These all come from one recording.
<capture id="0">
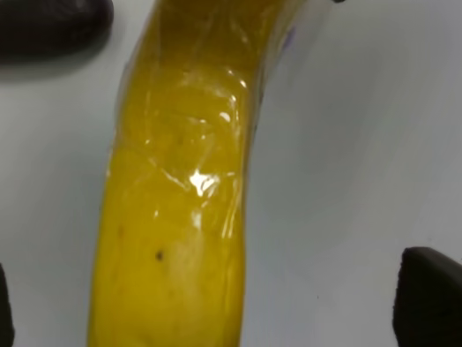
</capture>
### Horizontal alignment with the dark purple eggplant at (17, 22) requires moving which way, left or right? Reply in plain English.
My answer: left.

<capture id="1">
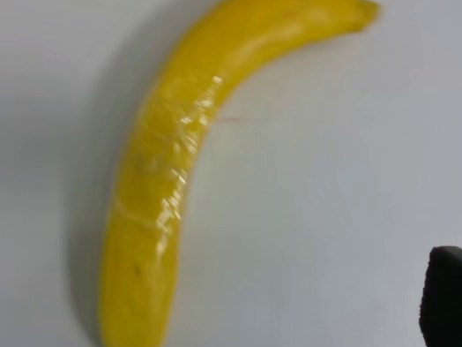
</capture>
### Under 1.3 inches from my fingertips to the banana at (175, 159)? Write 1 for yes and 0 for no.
0

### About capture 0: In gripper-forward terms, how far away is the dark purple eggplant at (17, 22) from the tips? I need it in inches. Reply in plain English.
8.6 inches in the pointing direction.

